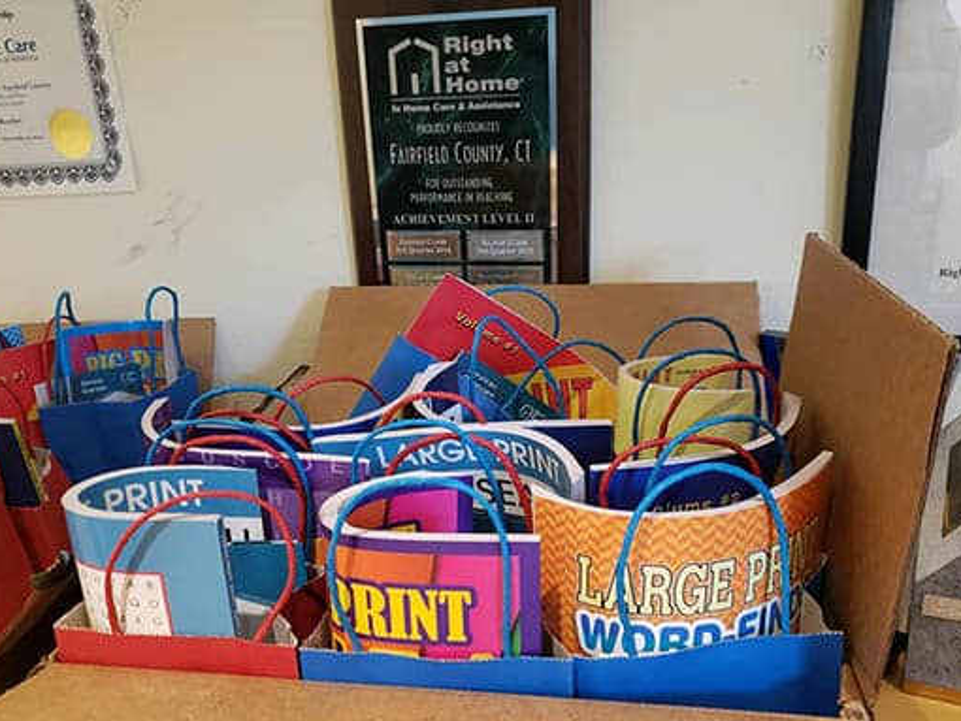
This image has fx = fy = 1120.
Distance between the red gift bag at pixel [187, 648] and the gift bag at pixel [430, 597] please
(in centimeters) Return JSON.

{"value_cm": 13}

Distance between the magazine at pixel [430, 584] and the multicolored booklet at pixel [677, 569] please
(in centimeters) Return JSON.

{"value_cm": 12}

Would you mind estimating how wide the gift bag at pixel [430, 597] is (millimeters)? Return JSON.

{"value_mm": 139}

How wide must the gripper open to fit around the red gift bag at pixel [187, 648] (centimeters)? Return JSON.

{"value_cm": 12}

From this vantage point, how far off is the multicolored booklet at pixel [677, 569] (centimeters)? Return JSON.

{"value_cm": 53}

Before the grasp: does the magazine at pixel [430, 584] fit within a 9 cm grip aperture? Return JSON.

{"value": false}

